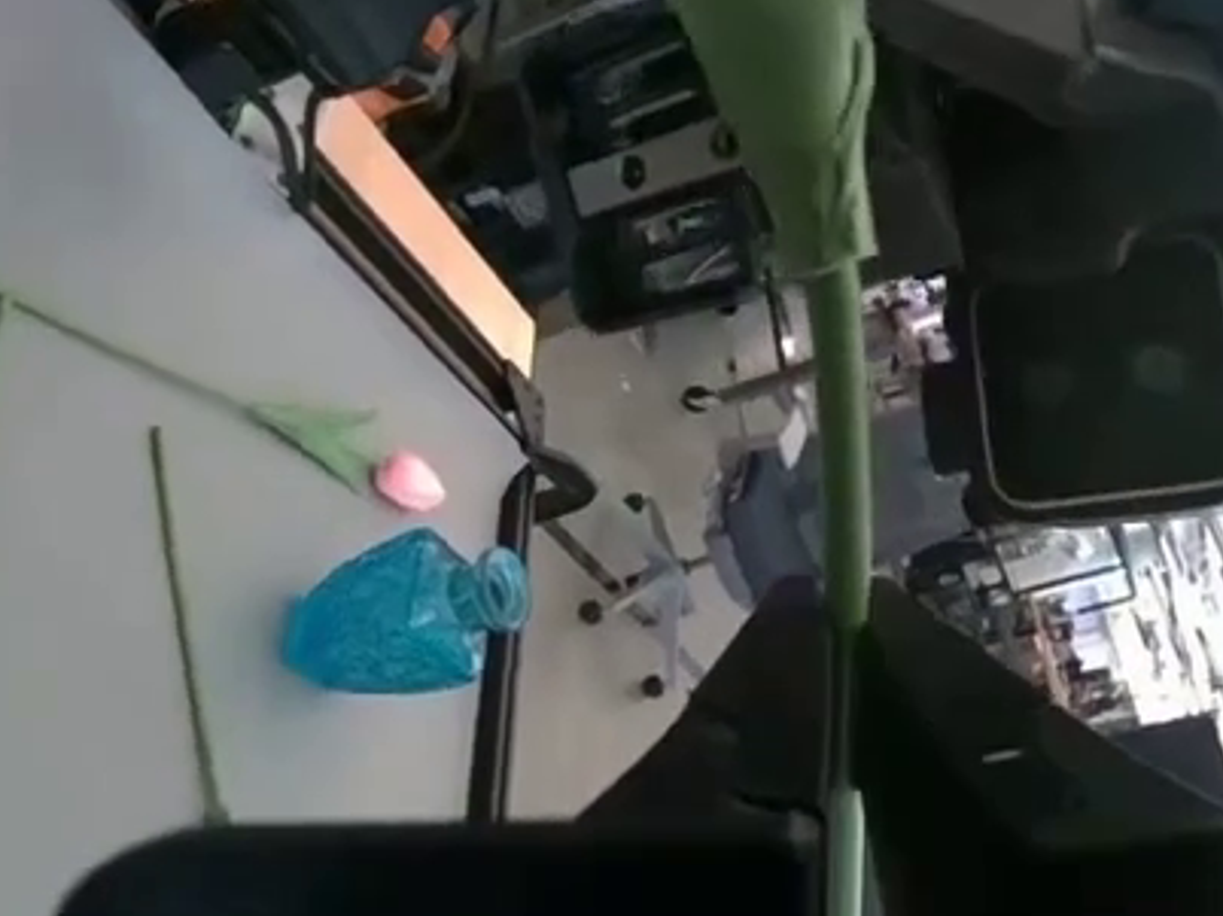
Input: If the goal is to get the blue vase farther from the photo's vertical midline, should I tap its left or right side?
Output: Right.
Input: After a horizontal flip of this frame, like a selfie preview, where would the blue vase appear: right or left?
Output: Right.
